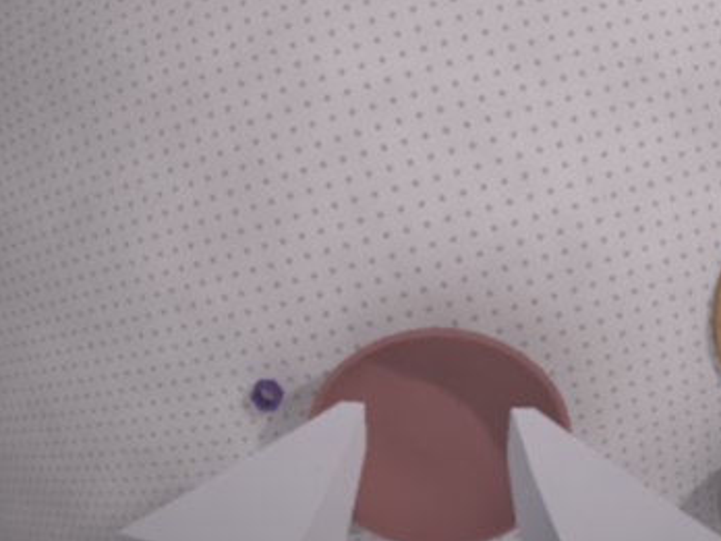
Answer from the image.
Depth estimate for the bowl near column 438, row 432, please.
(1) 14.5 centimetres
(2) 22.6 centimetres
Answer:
(2)
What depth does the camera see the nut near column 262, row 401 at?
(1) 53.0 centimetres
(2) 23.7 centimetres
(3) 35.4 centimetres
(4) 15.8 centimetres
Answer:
(2)
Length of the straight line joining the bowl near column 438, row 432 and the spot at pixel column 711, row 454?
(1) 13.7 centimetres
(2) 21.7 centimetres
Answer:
(1)
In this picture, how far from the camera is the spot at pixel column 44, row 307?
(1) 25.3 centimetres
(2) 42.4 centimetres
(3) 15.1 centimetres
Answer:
(1)
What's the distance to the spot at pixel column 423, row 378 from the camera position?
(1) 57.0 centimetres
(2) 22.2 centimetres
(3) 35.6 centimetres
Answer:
(2)
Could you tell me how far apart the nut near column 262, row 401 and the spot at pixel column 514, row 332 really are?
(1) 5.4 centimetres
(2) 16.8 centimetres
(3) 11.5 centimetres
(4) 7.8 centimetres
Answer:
(3)
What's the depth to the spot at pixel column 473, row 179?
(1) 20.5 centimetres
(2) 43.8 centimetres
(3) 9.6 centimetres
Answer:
(1)
